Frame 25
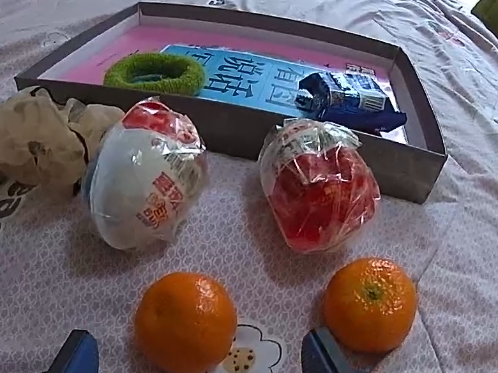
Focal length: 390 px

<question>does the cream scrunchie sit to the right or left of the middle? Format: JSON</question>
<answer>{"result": "left"}</answer>
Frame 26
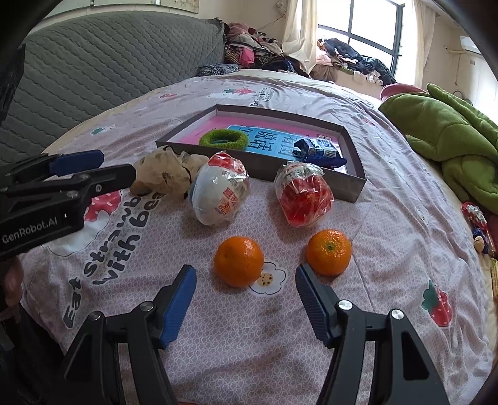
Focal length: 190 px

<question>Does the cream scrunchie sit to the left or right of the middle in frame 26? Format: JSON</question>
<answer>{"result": "left"}</answer>
